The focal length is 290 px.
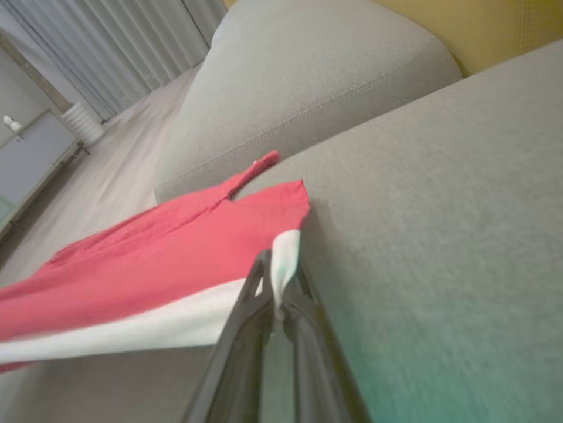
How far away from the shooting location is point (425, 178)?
0.618ft

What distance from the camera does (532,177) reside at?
156 mm

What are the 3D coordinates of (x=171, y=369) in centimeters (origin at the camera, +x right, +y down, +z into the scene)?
(-6.7, 9.6, 16.6)

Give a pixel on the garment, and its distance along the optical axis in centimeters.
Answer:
[152, 265], 20.6 centimeters

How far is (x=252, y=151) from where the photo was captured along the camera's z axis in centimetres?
48.4

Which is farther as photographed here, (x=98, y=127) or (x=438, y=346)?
(x=98, y=127)

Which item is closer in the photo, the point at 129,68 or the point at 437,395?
the point at 437,395

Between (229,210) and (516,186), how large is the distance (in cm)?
18.2

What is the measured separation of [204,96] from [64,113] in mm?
3179

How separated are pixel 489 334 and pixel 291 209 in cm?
13.5

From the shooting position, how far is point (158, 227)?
10.65 inches

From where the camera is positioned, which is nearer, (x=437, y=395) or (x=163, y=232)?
(x=437, y=395)

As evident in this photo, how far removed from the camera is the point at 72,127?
2857 millimetres

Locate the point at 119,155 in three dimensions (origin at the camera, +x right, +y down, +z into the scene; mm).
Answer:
(-1239, -428, 2217)

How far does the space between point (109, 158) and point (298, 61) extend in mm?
2253

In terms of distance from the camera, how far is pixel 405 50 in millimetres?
442

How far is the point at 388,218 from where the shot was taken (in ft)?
0.581

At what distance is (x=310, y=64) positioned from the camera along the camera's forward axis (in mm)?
507
